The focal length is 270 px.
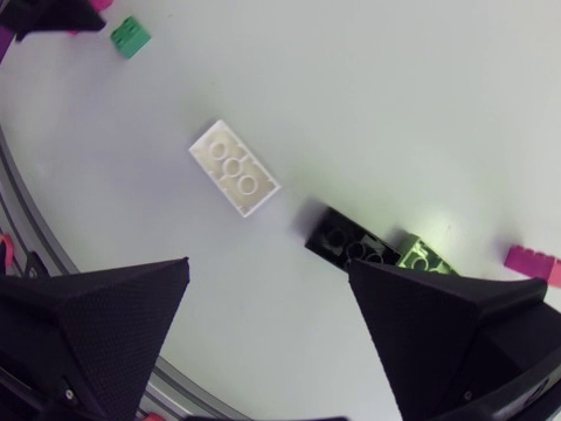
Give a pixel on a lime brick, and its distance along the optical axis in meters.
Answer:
[422,254], 0.170 meters

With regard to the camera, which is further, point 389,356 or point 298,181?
point 298,181

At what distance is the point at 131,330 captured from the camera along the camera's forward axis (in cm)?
6.6

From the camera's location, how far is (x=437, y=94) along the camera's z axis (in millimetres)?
176

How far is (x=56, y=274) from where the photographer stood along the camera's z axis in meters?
0.196

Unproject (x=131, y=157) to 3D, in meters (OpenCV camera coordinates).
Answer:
(-0.132, -0.046, 0.206)

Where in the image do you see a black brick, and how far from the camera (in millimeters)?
(353, 243), 173 millimeters

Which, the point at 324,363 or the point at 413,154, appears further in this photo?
the point at 324,363

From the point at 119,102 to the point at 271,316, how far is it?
236mm

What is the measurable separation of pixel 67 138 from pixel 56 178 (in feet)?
0.154

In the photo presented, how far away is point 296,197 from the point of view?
0.195 meters

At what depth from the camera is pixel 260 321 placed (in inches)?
8.14

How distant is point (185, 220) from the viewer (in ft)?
0.673

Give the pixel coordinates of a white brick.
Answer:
(234, 167)

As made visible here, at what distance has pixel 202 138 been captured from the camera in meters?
0.196

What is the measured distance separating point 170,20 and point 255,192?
0.189 meters

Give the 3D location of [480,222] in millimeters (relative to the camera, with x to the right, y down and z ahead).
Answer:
(172, 13, 181)

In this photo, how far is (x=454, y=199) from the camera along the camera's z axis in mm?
183

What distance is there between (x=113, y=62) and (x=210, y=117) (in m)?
0.137
